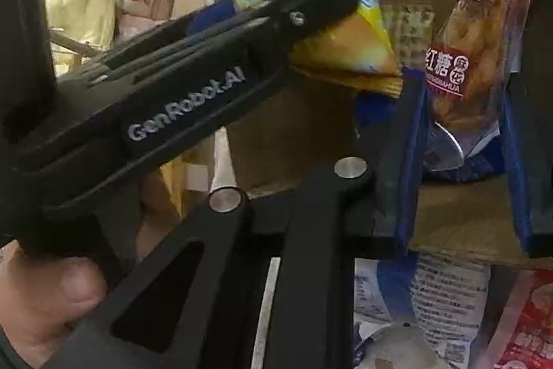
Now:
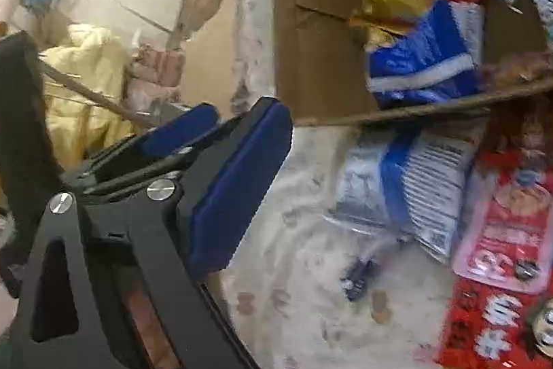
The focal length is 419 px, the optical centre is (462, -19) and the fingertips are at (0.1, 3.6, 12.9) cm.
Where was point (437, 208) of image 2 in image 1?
[454, 320]
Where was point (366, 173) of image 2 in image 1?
[361, 276]
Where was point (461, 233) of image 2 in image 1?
[485, 341]
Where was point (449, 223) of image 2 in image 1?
[469, 333]
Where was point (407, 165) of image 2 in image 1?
[417, 274]
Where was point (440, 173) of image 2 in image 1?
[462, 280]
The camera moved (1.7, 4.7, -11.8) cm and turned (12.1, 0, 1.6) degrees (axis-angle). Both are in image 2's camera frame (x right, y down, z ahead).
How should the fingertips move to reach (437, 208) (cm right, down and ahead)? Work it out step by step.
Match in image 1: (454, 320)
Lens distortion: too large to triangulate
Depth ≈ 23.0 cm
Right of the camera ≈ -1.6 cm
Down from the camera ≈ 13.9 cm
From the fingertips = (right, down, depth) - fingertips = (-1.6, 13.9, 23.0) - (0.1, 3.6, 12.9) = (-1.7, 10.3, 10.1) cm
Is that point where the fingertips would close? no
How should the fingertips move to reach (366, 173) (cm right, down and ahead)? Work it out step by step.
Match in image 1: (361, 276)
Lens distortion: too large to triangulate
Depth ≈ 24.2 cm
Right of the camera ≈ -6.1 cm
Down from the camera ≈ 12.2 cm
From the fingertips = (right, down, depth) - fingertips = (-6.1, 12.2, 24.2) - (0.1, 3.6, 12.9) = (-6.2, 8.6, 11.3) cm
Is that point where the fingertips would close? no
